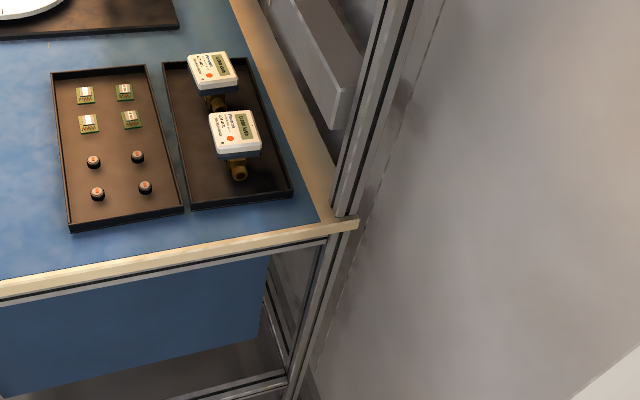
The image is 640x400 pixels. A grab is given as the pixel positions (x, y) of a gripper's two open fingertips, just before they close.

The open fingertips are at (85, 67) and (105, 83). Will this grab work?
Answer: Yes

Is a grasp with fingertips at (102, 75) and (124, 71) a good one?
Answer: No

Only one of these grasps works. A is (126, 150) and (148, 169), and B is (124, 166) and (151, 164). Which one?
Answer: A

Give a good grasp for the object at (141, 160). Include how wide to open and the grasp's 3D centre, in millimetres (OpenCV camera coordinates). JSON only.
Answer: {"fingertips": [[123, 160], [150, 158]], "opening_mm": 43, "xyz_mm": [-307, -68, 968]}

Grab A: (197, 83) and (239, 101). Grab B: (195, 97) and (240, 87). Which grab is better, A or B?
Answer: B

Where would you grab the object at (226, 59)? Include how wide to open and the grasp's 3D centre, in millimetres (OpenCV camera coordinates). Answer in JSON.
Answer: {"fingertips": [[193, 95], [239, 86]], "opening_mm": 88, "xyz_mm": [-186, -197, 1042]}

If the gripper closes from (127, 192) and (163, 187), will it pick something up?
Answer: Yes

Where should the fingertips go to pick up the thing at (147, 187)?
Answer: [[131, 191], [158, 188]]

